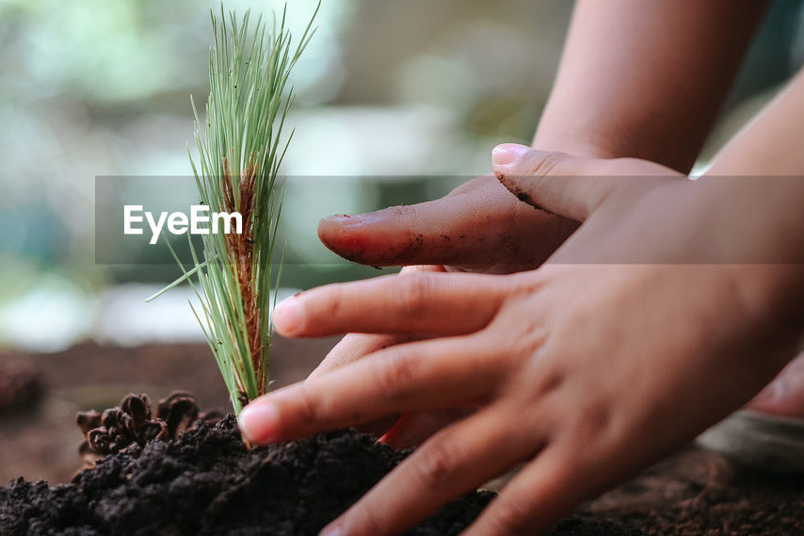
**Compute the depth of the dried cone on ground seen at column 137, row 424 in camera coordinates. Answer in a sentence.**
Its depth is about 11.1 inches.

